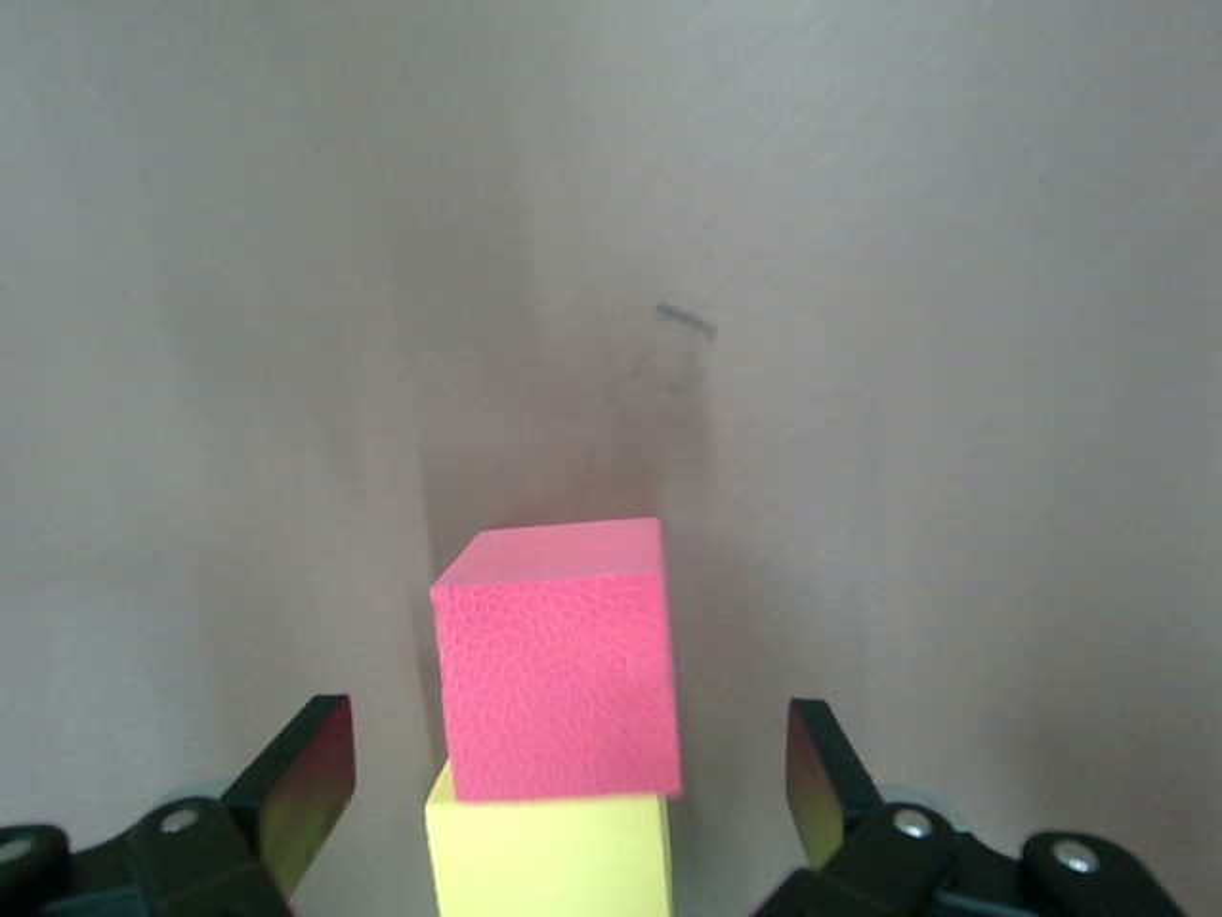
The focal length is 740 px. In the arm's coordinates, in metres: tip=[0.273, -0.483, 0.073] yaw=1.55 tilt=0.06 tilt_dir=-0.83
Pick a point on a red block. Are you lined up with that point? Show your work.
Red block: at (558, 656)
Where the gripper would land: (578, 709)
Gap right in the image ~ -0.004 m
Gap up in the image ~ 0.014 m
Image right, in the arm's axes = (cos(yaw), sin(yaw)) = (cos(1.55), sin(1.55)) = (0.021, 1.000)
Image up, in the arm's axes = (-sin(yaw), cos(yaw)) = (-1.000, 0.021)
Move = gap right * image right + gap up * image up = -0.004 * (0.021, 1.000) + 0.014 * (-1.000, 0.021) = (-0.014, -0.004) m
Target = tip + move = (0.273, -0.483) + (-0.014, -0.004) = (0.259, -0.487) m
Length of the move = sqrt((-0.014)**2 + (-0.004)**2) = 0.015 m
Lined up (within 0.02 m)? 0.015 < 0.02, so yes
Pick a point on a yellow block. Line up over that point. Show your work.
Yellow block: at (550, 860)
Where the gripper would land: (578, 709)
Gap right in the image ~ -0.009 m
Gap up in the image ~ -0.043 m
Image right, in the arm's axes = (cos(yaw), sin(yaw)) = (cos(1.55), sin(1.55)) = (0.021, 1.000)
Image up, in the arm's axes = (-sin(yaw), cos(yaw)) = (-1.000, 0.021)
Move = gap right * image right + gap up * image up = -0.009 * (0.021, 1.000) + (-0.043) * (-1.000, 0.021) = (0.043, -0.010) m
Target = tip + move = (0.273, -0.483) + (0.043, -0.010) = (0.316, -0.493) m
Length of the move = sqrt(0.043**2 + (-0.010)**2) = 0.044 m
Lined up before the move (within 0.02 m)? 0.044 >= 0.02, so no
